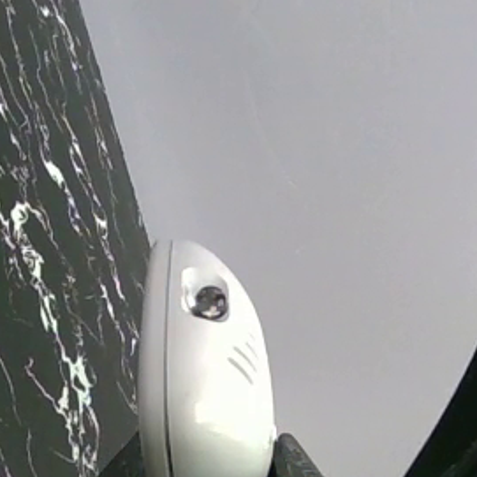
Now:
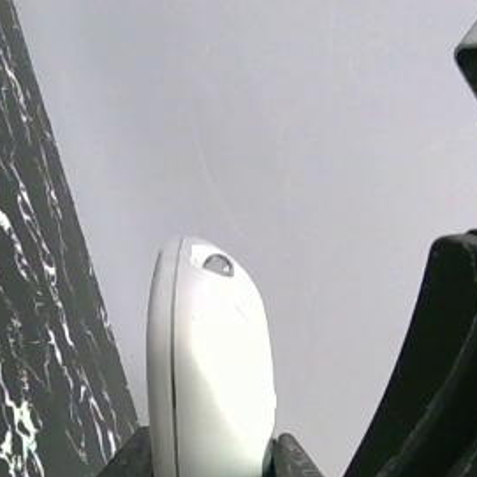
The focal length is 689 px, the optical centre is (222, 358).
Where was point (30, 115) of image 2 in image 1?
[80, 62]
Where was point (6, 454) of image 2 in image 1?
[63, 410]
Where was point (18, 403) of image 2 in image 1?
[73, 359]
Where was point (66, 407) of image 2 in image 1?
[118, 361]
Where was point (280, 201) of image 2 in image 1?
[332, 150]
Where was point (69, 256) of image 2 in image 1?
[119, 207]
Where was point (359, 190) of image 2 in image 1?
[415, 140]
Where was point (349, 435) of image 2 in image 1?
[395, 389]
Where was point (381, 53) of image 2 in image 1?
out of view
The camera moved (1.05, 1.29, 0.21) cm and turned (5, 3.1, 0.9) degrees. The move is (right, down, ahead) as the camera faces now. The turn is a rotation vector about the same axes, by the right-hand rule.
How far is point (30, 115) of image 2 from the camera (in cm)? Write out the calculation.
Match in image 1: (80, 62)
Lens distortion: small
With the camera's turn undone = (80, 62) rotated by (-5, -3.1, -0.9) degrees = (42, 130)
Parallax in y = 130 - 115 = 15 px
Pixels from centre = 130 - 358 = -228 px
Depth = (focal length * move down - pixels from centre * move ahead) / parallax = (689 * 1.29 - (-228) * 0.21) / 15 = (888.81 - (-47.88)) / 15 = 936.69 / 15 = 62.4 cm
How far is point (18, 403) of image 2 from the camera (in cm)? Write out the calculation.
Match in image 1: (73, 359)
Lens distortion: small
With the camera's turn undone = (73, 359) rotated by (-5, -3.1, -0.9) degrees = (33, 422)
Parallax in y = 422 - 403 = 19 px
Pixels from centre = 422 - 358 = 64 px
Depth = (focal length * move down - pixels from centre * move ahead) / parallax = (689 * 1.29 - 64 * 0.21) / 19 = (888.81 - 13.44) / 19 = 875.37 / 19 = 46.1 cm
